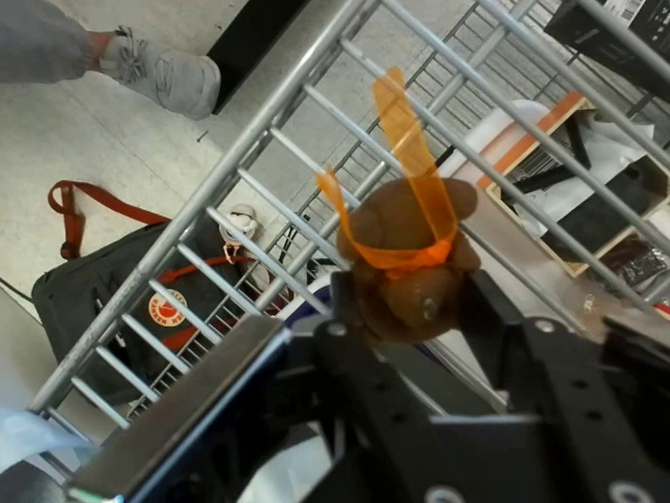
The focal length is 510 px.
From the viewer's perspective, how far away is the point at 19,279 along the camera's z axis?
0.988 meters

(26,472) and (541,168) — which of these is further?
(541,168)

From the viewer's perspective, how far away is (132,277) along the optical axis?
20.4 cm

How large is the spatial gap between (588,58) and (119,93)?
2.439ft

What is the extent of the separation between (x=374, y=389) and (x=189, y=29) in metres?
0.857

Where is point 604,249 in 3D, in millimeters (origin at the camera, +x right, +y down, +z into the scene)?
(260, -2, 501)

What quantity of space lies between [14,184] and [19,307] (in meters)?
0.238

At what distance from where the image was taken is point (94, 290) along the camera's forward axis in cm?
81.1

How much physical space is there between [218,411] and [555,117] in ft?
1.562

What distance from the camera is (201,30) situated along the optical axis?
824 millimetres

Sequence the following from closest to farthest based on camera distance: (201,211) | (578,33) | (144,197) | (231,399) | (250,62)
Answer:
(231,399) < (201,211) < (578,33) < (250,62) < (144,197)

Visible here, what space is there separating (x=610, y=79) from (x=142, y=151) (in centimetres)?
74.8

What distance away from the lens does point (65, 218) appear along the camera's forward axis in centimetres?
92.9

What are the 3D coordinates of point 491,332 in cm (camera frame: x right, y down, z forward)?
(4.3, 2.2, 14.1)

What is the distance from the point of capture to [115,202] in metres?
0.920

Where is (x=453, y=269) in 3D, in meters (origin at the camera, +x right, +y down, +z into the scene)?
(0.038, 0.006, 0.166)

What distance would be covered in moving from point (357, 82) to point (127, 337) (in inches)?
22.70

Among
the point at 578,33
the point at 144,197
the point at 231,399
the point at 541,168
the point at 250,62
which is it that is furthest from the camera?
the point at 144,197

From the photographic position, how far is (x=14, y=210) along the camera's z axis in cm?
95.5

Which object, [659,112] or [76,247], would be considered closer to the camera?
[659,112]

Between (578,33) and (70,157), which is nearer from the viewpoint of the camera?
(578,33)

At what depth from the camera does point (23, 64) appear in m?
0.583

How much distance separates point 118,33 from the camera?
717 millimetres
